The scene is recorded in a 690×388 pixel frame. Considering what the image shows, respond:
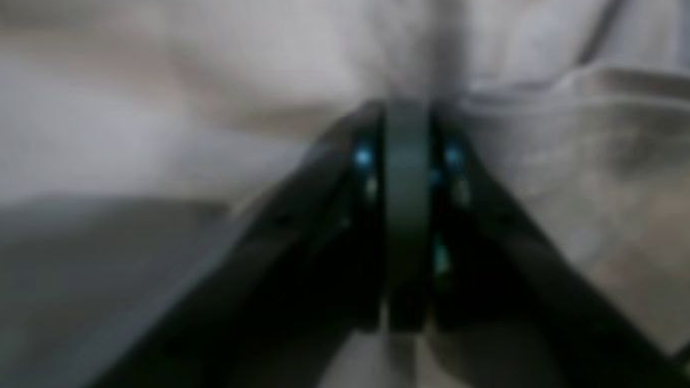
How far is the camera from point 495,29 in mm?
117

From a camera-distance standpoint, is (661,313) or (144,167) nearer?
(144,167)

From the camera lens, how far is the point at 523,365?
0.07 metres

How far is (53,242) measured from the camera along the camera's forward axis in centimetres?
10.4

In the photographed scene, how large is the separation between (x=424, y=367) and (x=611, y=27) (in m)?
0.10

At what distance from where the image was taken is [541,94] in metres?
0.12

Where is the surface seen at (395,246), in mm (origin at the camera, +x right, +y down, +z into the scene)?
(9, 9, 98)

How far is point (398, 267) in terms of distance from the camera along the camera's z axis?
0.10 m

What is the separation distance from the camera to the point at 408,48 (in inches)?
4.48

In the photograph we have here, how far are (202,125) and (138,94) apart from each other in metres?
0.01

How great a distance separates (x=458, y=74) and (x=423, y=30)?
0.01 metres

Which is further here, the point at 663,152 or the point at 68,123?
the point at 663,152

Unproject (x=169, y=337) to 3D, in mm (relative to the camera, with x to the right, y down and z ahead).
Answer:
(-19, 16, 64)

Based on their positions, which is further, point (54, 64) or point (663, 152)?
point (663, 152)

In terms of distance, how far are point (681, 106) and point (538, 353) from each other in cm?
10.2

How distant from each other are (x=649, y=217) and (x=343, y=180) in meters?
0.10

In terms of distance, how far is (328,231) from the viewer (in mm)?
83

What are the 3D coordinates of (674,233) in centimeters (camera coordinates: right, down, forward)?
(9.4, 1.1, 14.7)

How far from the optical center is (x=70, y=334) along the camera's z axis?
109 millimetres

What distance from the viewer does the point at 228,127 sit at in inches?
4.22
